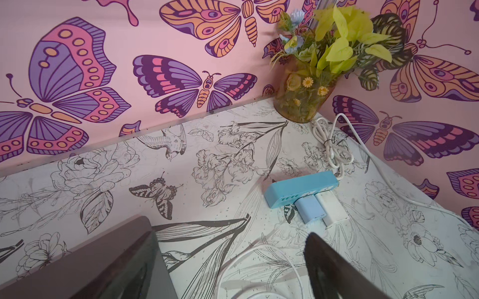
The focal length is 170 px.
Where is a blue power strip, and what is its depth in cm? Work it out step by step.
Pixel: (285, 191)
Edges: (298, 177), (303, 196)
Size in the image = √((303 − 298)² + (196 − 177)²) = 20 px
Real size ≈ 3.7 cm
Distance from the camera = focal length × real size ÷ size in the image = 170 × 3.7 ÷ 20 = 31.4 cm
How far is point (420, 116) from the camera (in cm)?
44.9
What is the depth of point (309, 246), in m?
0.089
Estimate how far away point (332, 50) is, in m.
0.339
